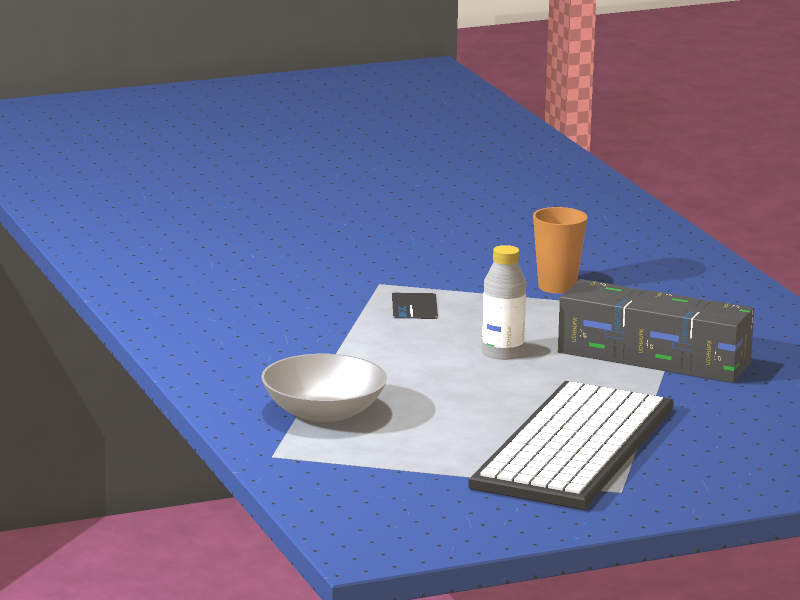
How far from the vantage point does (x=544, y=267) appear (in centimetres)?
392.4

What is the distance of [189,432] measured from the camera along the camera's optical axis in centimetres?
353.8

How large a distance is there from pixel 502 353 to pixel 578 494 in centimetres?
41.5

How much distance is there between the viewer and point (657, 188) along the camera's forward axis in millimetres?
6467

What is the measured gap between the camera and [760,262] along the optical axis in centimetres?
606.8

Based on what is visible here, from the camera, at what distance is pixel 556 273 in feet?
12.863

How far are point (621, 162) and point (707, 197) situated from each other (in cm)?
26.7

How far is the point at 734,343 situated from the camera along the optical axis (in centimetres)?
365.1

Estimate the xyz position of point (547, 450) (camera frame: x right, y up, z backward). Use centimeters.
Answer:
(15.9, -16.2, -343.4)

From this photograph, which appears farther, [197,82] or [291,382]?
[197,82]

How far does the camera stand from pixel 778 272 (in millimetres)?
6018

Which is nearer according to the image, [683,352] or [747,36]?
[683,352]

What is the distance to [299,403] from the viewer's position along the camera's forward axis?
3497 mm

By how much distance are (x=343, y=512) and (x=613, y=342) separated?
0.530 meters

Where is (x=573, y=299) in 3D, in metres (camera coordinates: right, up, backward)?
(0.202, 0.001, -3.716)

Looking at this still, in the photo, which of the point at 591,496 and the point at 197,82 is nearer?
the point at 591,496

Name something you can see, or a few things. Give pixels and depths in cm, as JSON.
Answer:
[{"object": "card", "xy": [414, 306], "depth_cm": 387.8}, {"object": "bowl", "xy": [324, 385], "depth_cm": 360.7}]

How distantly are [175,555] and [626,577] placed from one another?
2.224ft
